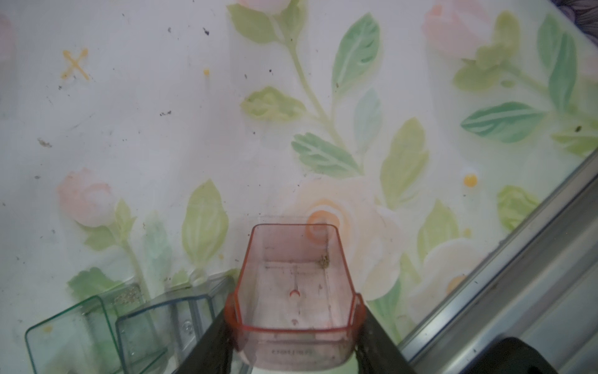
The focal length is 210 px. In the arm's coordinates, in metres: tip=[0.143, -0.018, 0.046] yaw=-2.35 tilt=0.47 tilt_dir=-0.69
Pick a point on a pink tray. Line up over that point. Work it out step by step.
Pink tray: at (290, 285)
Going straight down, the gripper lands at: (294, 314)
Error right in the picture ≈ -0.006 m
Error up in the picture ≈ -0.006 m (measured in the arm's xy plane; from this camera angle, the point appears above the landing spot)
Picture right, in the arm's axes = (cos(yaw), sin(yaw)) = (cos(-2.35), sin(-2.35)) = (-0.703, -0.711)
Picture up, in the arm's axes = (-sin(yaw), cos(yaw)) = (0.711, -0.703)
Move = error right × picture right + error up × picture up = -0.006 × (-0.703, -0.711) + (-0.006) × (0.711, -0.703) = (0.000, 0.008) m
Target = tip + move = (0.143, -0.018) + (0.000, 0.008) = (0.143, -0.010) m
Distance to move = √(0.000² + 0.008²) = 0.008 m
Lined up before moving (within 0.02 m)? 0.008 < 0.02, so yes
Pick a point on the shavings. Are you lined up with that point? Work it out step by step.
Shavings: at (323, 261)
Going straight down, the gripper lands at: (294, 314)
Error right in the picture ≈ 0.017 m
Error up in the picture ≈ 0.010 m
Picture right, in the arm's axes = (cos(yaw), sin(yaw)) = (cos(-2.35), sin(-2.35)) = (-0.703, -0.711)
Picture up, in the arm's axes = (-sin(yaw), cos(yaw)) = (0.711, -0.703)
Move = error right × picture right + error up × picture up = 0.017 × (-0.703, -0.711) + 0.010 × (0.711, -0.703) = (-0.005, -0.019) m
Target = tip + move = (0.143, -0.018) + (-0.005, -0.019) = (0.138, -0.037) m
Distance to move = √((-0.005)² + (-0.019)²) = 0.01965 m
Lined up (within 0.02 m)? 0.01965 < 0.02, so yes
